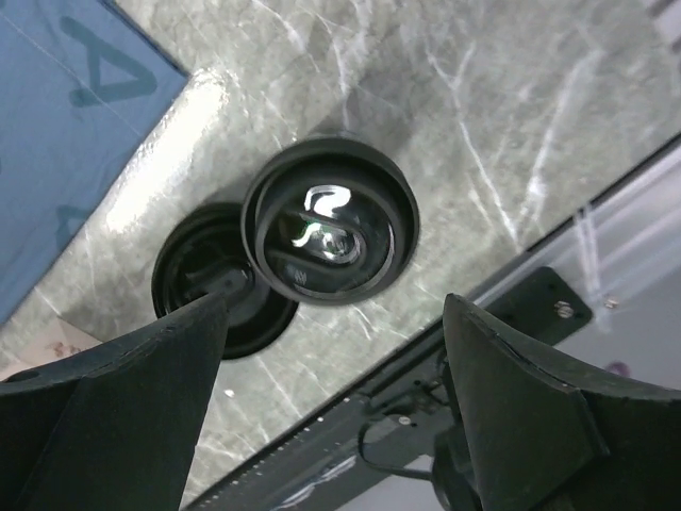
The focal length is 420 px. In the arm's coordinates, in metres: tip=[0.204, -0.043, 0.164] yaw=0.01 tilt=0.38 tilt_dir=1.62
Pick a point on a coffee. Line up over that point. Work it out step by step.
Coffee: pixel (331, 228)
Spot straight below the gripper: (340, 239)
Offset right in the picture ~ -0.004 m
Offset up in the picture ~ 0.006 m
Picture right, in the arm's axes = (cos(yaw), sin(yaw)) = (cos(0.01), sin(0.01)) = (1.000, 0.010)
Picture up, in the arm's axes = (-sin(yaw), cos(yaw)) = (-0.010, 1.000)
Move = offset right * picture right + offset up * picture up = -0.004 * (1.000, 0.010) + 0.006 * (-0.010, 1.000) = (-0.004, 0.006) m
New position = tip + move = (0.204, -0.043) + (-0.004, 0.006) = (0.200, -0.037) m
Length of the move = sqrt((-0.004)**2 + 0.006**2) = 0.007 m
Lined up to begin with (within 0.02 m)? 0.007 < 0.02, so yes
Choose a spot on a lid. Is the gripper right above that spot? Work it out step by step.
Lid: pixel (214, 279)
Spot straight below the gripper: (340, 239)
Offset right in the picture ~ -0.082 m
Offset up in the picture ~ -0.051 m
Picture right, in the arm's axes = (cos(yaw), sin(yaw)) = (cos(0.01), sin(0.01)) = (1.000, 0.010)
Picture up, in the arm's axes = (-sin(yaw), cos(yaw)) = (-0.010, 1.000)
Move = offset right * picture right + offset up * picture up = -0.082 * (1.000, 0.010) + (-0.051) * (-0.010, 1.000) = (-0.081, -0.052) m
New position = tip + move = (0.204, -0.043) + (-0.081, -0.052) = (0.123, -0.095) m
Length of the move = sqrt((-0.081)**2 + (-0.052)**2) = 0.096 m
Lined up (within 0.02 m)? 0.096 >= 0.02, so no
